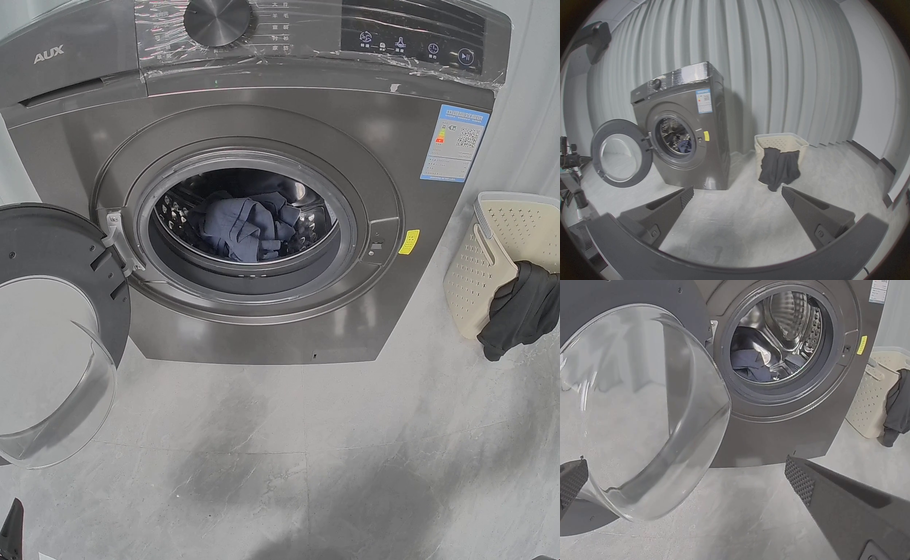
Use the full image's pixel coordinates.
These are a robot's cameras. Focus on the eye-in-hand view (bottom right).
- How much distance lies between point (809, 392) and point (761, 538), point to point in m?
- ~0.440 m
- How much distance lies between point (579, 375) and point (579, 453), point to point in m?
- ~0.102 m
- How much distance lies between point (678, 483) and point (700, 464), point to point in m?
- ~0.048 m
